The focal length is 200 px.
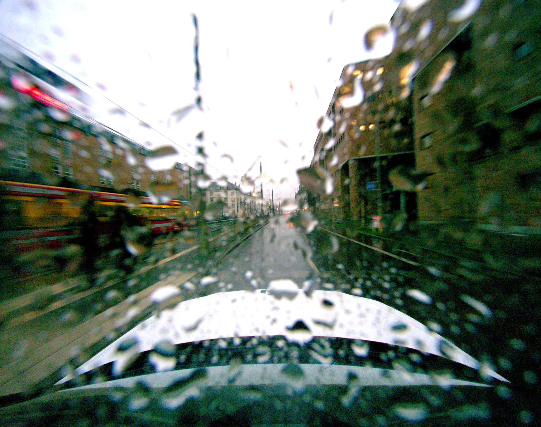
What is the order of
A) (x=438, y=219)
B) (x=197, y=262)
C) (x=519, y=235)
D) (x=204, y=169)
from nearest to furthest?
(x=197, y=262) < (x=204, y=169) < (x=519, y=235) < (x=438, y=219)

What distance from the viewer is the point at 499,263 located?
19.7ft

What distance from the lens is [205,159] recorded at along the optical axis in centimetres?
756

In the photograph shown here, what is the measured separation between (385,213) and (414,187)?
21.2 feet

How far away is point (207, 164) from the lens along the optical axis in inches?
299

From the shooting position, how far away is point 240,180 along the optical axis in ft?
64.5

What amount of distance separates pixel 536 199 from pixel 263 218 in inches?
998

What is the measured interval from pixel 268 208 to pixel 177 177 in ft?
111

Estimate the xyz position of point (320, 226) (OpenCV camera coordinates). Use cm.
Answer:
(607, 179, 2639)

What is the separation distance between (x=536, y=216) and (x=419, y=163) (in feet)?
29.8

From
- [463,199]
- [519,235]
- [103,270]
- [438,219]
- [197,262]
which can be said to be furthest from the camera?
[438,219]

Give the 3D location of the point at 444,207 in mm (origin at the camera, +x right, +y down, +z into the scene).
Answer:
(13270, -354, 15740)

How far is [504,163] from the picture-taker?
11225 millimetres

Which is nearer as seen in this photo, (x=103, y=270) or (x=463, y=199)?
(x=103, y=270)

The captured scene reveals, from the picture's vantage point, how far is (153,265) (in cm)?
603

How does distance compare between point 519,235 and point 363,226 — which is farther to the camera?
point 363,226

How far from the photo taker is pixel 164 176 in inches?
2337

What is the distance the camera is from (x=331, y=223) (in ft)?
86.0

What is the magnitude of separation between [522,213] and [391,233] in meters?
6.04

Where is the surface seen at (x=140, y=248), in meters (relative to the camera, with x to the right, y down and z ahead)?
(-3.29, 0.87, 4.98)

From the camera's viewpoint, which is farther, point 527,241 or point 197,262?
point 527,241

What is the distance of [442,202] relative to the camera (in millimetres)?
15881

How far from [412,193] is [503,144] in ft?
59.8
